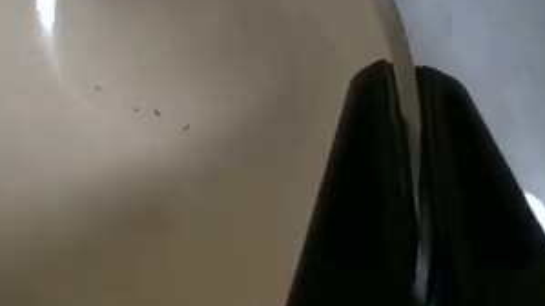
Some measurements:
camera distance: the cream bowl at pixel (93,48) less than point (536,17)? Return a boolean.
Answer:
true
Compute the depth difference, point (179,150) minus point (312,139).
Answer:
2.4cm
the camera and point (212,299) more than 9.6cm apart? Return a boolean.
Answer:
true
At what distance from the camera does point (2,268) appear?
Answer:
17.6cm
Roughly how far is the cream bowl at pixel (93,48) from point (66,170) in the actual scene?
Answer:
3.6cm
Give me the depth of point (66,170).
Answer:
18.4cm
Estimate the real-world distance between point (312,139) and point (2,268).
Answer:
9.1cm
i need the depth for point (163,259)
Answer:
17.3cm
